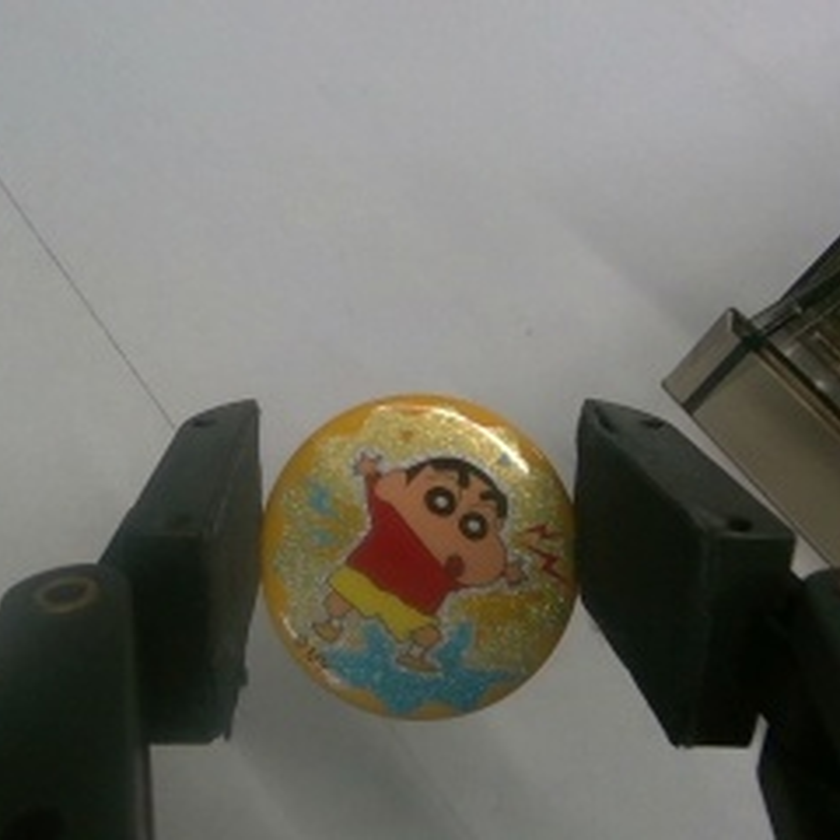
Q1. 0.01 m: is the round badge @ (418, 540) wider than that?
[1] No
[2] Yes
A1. 2

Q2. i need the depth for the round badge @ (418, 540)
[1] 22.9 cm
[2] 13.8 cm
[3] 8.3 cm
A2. 3

